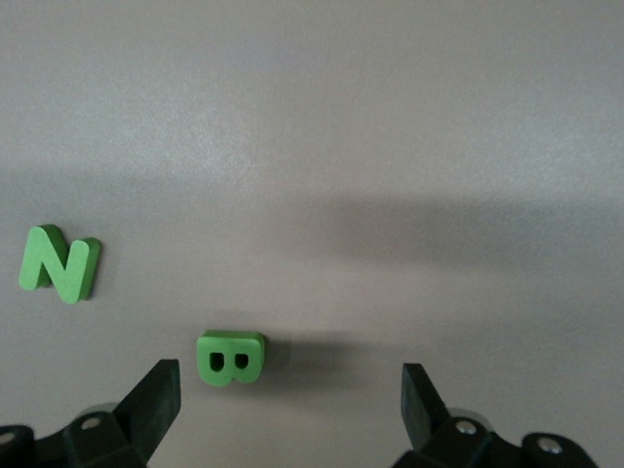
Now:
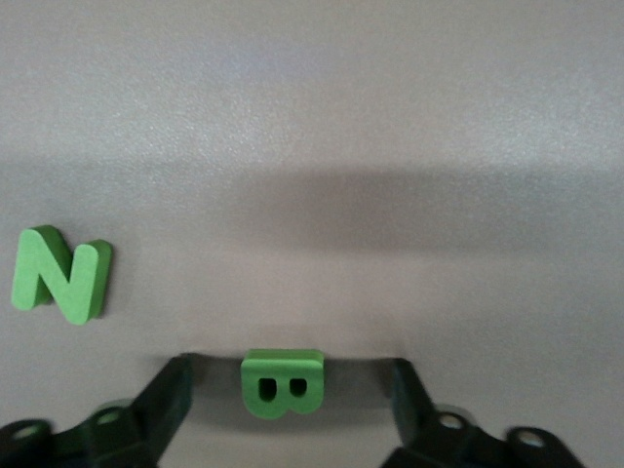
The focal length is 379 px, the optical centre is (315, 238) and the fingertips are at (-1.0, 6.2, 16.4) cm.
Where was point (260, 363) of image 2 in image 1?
[212, 340]
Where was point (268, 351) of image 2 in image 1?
[220, 331]
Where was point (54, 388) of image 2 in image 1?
[47, 356]
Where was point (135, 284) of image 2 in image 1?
[117, 273]
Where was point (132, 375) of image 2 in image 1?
[111, 348]
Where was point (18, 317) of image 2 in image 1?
[22, 296]
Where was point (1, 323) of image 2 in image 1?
[9, 301]
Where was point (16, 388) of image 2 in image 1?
[16, 355]
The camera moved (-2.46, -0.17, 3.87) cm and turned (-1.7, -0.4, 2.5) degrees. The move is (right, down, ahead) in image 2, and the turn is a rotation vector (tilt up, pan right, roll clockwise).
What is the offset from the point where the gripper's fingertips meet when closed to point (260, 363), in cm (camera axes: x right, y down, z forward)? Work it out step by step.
In image 1: (212, 340)
Lens distortion: small
Corrected for the turn = (212, 340) rotated by (1.7, 0.4, -2.5) degrees = (220, 332)
Disparity in x = 220 − 260 = -40 px
Pixels from centre = 220 − 315 = -95 px
Depth = (focal length × move right − pixels from centre × move ahead) / disparity = (379 × (-2.46) − (-95) × 3.87) / (-40) = (-932.34 − (-367.65)) / (-40) = -564.69 / (-40) = 14.1 cm
Right of the camera = (x − centre x) × depth / focal length = (260 − 315) × 14.1 / 379 = -2.0 cm
Down from the camera = (y − centre y) × depth / focal length = (363 − 238) × 14.1 / 379 = 4.7 cm
Offset = (right, down, depth) − fingertips = (-2.0, 4.7, 14.1) − (-1.0, 6.2, 16.4) = (-1.0, -1.5, -2.3) cm
Between the fingers? maybe
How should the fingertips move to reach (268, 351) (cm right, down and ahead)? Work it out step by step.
In image 1: (220, 331)
Lens distortion: small
Corrected for the turn = (220, 331) rotated by (1.7, 0.4, -2.5) degrees = (227, 323)
Disparity in x = 227 − 268 = -41 px
Pixels from centre = 227 − 315 = -88 px
Depth = (focal length × move right − pixels from centre × move ahead) / disparity = (379 × (-2.46) − (-88) × 3.87) / (-41) = (-932.34 − (-340.56)) / (-41) = -591.78 / (-41) = 14.4 cm
Right of the camera = (x − centre x) × depth / focal length = (268 − 315) × 14.4 / 379 = -1.8 cm
Down from the camera = (y − centre y) × depth / focal length = (351 − 238) × 14.4 / 379 = 4.3 cm
Offset = (right, down, depth) − fingertips = (-1.8, 4.3, 14.4) − (-1.0, 6.2, 16.4) = (-0.8, -1.9, -2.0) cm
Between the fingers? no
